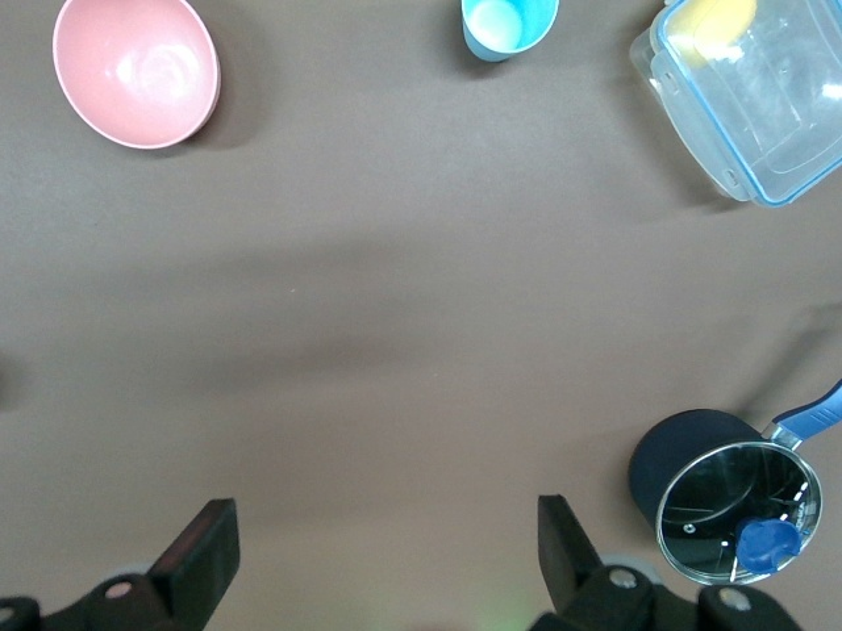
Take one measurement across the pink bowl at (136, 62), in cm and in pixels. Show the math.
Real size ≈ 13.8 cm
Opposite edges: (57, 74), (219, 74)
Size in pixels = 219 − 57 = 162 px
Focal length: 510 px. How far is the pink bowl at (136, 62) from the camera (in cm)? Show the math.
Depth = focal length × real size ÷ size in pixels = 510 × 13.8 ÷ 162 = 43.4 cm
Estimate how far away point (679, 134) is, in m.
0.47
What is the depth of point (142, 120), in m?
0.47
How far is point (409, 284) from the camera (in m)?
0.53
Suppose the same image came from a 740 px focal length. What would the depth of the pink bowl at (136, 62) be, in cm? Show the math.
Depth = focal length × real size ÷ size in pixels = 740 × 13.8 ÷ 162 = 63.0 cm
